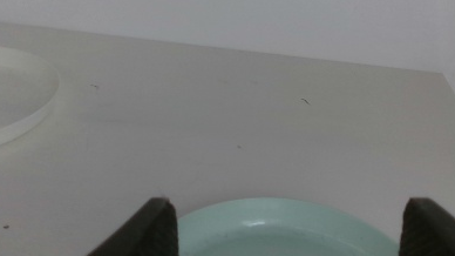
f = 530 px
How far are the fingers' ends from the mint green bowl at (x=277, y=250)?
(1) 15.0in
(2) 24.0in
(3) 9.4in
(4) 5.8in
3
